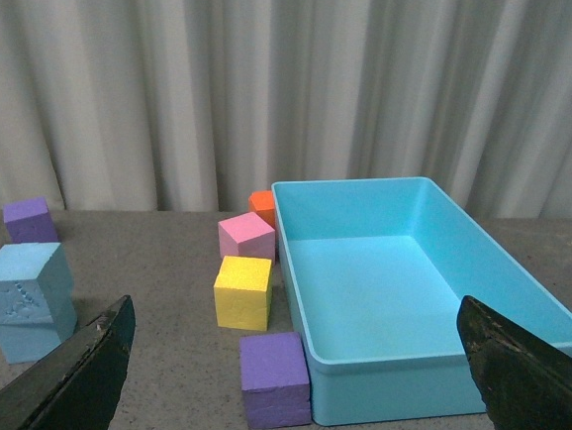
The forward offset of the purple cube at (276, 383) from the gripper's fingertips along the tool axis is 14 cm.
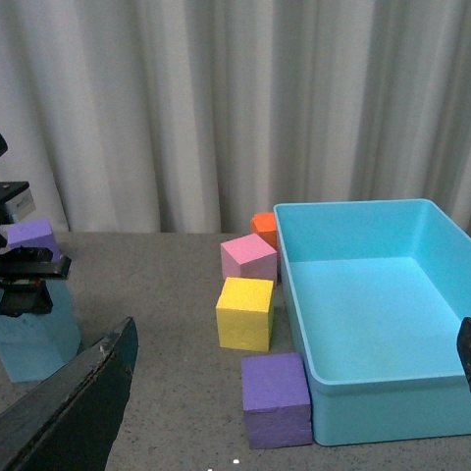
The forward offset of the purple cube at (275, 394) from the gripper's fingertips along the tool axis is 15 cm.
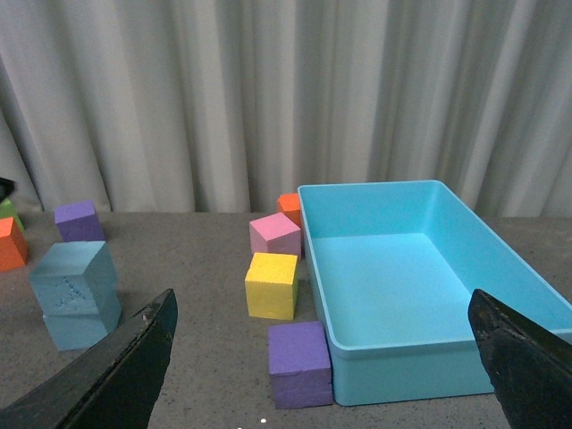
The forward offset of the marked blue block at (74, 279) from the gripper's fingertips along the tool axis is 21 cm.
